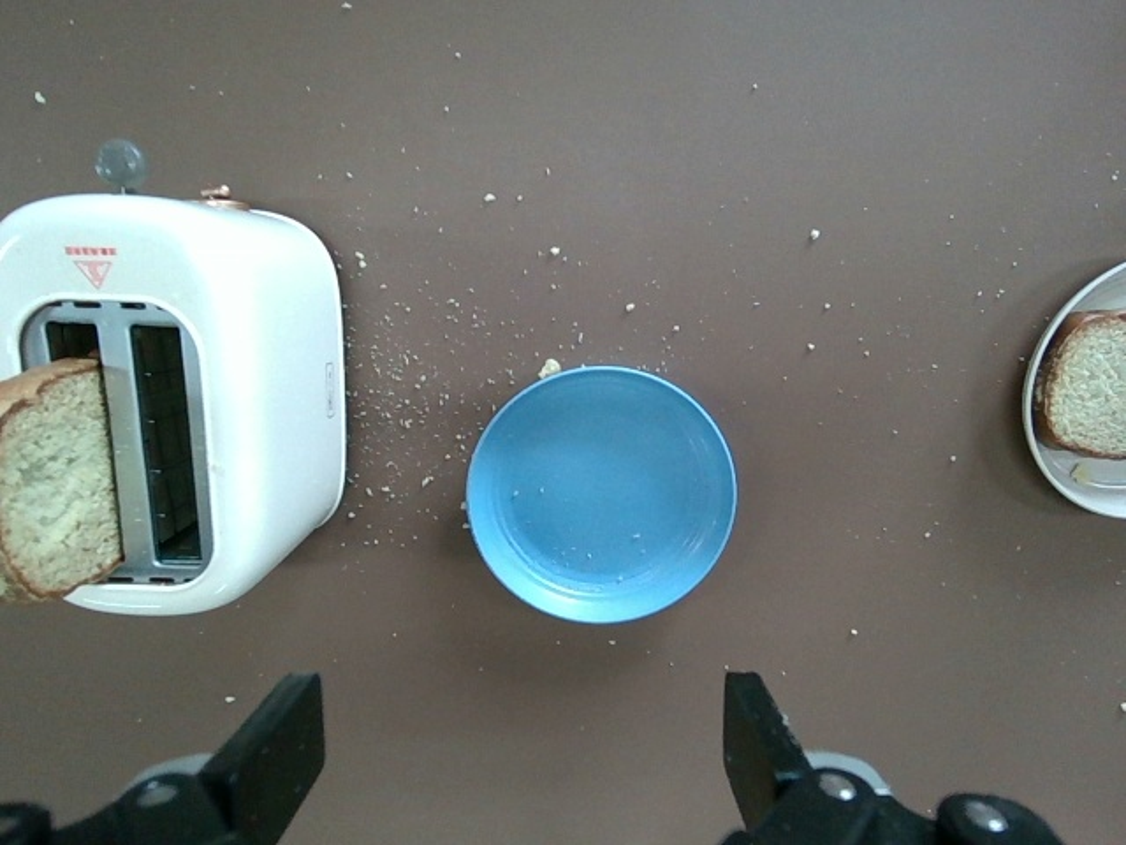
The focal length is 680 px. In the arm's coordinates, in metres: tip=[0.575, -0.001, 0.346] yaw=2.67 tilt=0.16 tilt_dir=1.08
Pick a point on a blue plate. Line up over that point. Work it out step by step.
Blue plate: at (600, 500)
Where the gripper would land: (555, 400)
Offset right in the image ≈ 0.032 m
Offset up in the image ≈ -0.080 m
Image right, in the arm's axes = (cos(yaw), sin(yaw)) = (cos(2.67), sin(2.67)) = (-0.891, 0.454)
Image up, in the arm's axes = (-sin(yaw), cos(yaw)) = (-0.454, -0.891)
Move = offset right × image right + offset up × image up = 0.032 × (-0.891, 0.454) + (-0.080) × (-0.454, -0.891) = (0.008, 0.086) m
Target = tip + move = (0.575, -0.001) + (0.008, 0.086) = (0.583, 0.085) m
Distance to move = √(0.008² + 0.086²) = 0.086 m
Lined up already (within 0.02 m)? 0.086 ≥ 0.02, so no
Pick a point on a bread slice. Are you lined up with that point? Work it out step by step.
Bread slice: at (60, 529)
Where the gripper would land: (555, 400)
Offset right in the image ≈ -0.234 m
Offset up in the image ≈ -0.021 m
Image right, in the arm's axes = (cos(yaw), sin(yaw)) = (cos(2.67), sin(2.67)) = (-0.891, 0.454)
Image up, in the arm's axes = (-sin(yaw), cos(yaw)) = (-0.454, -0.891)
Move = offset right × image right + offset up × image up = -0.234 × (-0.891, 0.454) + (-0.021) × (-0.454, -0.891) = (0.218, -0.088) m
Target = tip + move = (0.575, -0.001) + (0.218, -0.088) = (0.793, -0.089) m
Distance to move = √(0.218² + (-0.088)²) = 0.235 m
Lined up (within 0.02 m)? 0.235 ≥ 0.02, so no
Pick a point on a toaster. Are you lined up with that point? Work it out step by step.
Toaster: at (204, 303)
Where the gripper would land: (555, 400)
Offset right in the image ≈ -0.167 m
Offset up in the image ≈ 0.082 m
Image right, in the arm's axes = (cos(yaw), sin(yaw)) = (cos(2.67), sin(2.67)) = (-0.891, 0.454)
Image up, in the arm's axes = (-sin(yaw), cos(yaw)) = (-0.454, -0.891)
Move = offset right × image right + offset up × image up = -0.167 × (-0.891, 0.454) + 0.082 × (-0.454, -0.891) = (0.112, -0.149) m
Target = tip + move = (0.575, -0.001) + (0.112, -0.149) = (0.687, -0.150) m
Distance to move = √(0.112² + (-0.149)²) = 0.186 m
Lined up (within 0.02 m)? 0.186 ≥ 0.02, so no
